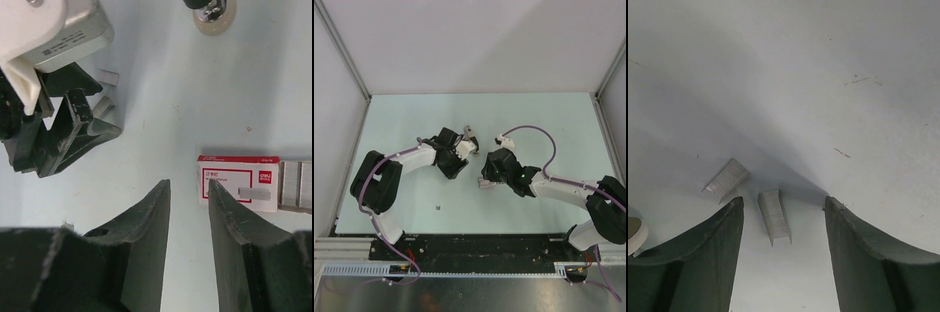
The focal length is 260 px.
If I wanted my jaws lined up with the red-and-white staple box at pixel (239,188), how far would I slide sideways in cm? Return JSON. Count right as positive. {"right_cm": 4.1}
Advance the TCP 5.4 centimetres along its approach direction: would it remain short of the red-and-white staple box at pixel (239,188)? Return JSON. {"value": false}
